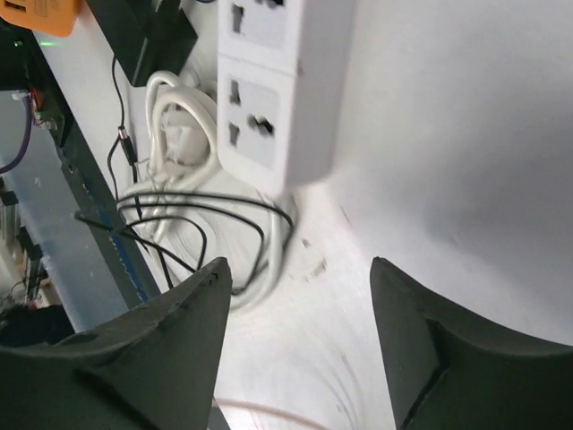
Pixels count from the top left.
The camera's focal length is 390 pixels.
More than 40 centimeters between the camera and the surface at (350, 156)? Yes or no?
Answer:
No.
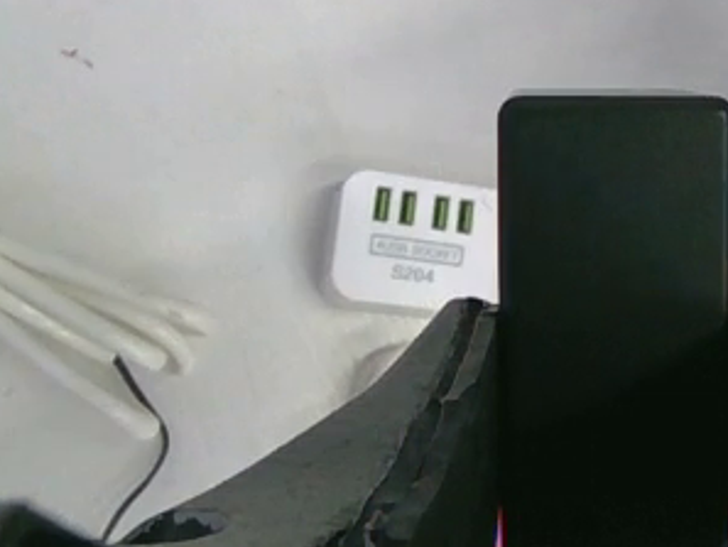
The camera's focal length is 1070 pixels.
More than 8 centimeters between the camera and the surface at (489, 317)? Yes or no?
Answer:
Yes.
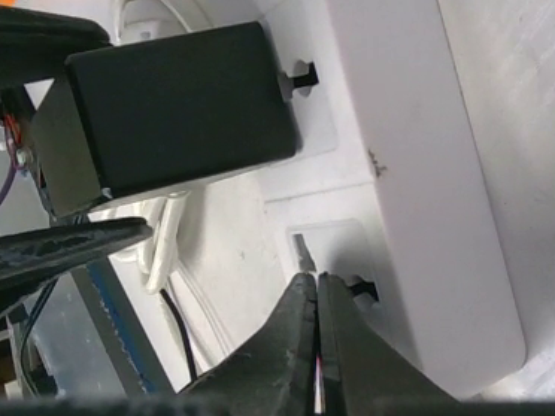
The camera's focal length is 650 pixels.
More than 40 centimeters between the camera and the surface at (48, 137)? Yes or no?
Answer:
No.
